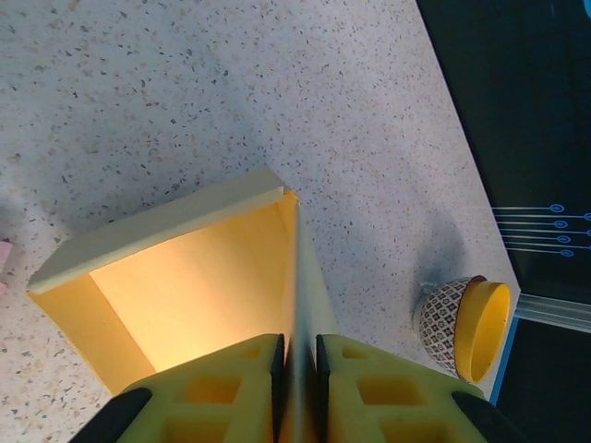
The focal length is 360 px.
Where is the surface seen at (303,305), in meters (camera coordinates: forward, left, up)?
(0.095, -0.002, -0.022)

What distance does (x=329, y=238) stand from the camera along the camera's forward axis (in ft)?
1.031

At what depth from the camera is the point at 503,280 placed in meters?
0.634

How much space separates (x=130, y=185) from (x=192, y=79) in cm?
7.7

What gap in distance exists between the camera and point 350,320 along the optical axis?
1.115ft

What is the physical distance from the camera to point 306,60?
287mm

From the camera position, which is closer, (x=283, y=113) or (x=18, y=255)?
(x=18, y=255)

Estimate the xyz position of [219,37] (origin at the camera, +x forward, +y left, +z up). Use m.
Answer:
(0.234, 0.050, 0.120)

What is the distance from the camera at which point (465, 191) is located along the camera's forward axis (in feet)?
1.665

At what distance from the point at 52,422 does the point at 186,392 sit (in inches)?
6.66

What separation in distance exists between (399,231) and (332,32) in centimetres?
20.9

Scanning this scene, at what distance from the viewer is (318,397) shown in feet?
0.263

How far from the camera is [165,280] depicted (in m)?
0.190

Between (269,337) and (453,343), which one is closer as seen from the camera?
(269,337)

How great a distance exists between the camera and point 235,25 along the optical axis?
9.47 inches

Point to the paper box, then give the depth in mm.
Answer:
[186, 278], 190 mm

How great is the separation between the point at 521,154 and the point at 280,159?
0.387m

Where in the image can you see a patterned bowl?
(440,323)

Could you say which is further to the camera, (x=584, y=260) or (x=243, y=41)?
(x=584, y=260)
